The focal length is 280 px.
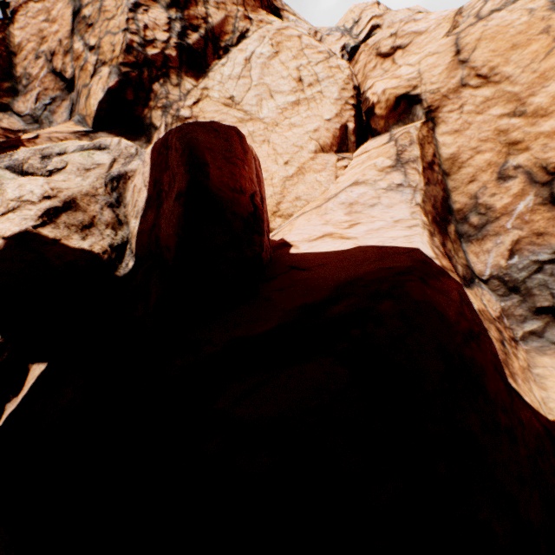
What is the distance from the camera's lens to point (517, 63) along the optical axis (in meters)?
12.6

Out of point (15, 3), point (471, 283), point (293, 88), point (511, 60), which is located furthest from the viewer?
point (15, 3)

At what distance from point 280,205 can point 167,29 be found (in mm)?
13748

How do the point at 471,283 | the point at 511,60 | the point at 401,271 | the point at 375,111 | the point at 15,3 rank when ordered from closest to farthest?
the point at 401,271, the point at 471,283, the point at 511,60, the point at 375,111, the point at 15,3

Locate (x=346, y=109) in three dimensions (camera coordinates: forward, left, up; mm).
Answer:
(16922, -4204, 10232)

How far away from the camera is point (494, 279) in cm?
1187

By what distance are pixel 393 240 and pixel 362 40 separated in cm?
2298

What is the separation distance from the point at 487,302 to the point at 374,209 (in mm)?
6000

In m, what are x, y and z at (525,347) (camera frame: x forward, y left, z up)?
(10.71, -9.56, -2.69)

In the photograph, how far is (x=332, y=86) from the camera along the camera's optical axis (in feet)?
56.7

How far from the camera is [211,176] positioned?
14.8 ft

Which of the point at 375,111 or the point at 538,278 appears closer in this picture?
the point at 538,278

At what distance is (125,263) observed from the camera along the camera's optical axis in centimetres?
663

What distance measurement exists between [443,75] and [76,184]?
17.1 m

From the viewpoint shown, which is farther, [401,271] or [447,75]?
[447,75]

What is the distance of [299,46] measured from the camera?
1862cm

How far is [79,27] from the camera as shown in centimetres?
1672

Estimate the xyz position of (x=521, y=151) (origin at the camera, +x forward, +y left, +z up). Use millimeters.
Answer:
(12031, -10584, 5470)

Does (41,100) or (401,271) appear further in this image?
(41,100)

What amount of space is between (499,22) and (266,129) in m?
12.3

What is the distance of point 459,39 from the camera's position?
46.8ft

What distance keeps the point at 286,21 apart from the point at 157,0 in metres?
9.80

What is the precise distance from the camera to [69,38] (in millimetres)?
16906
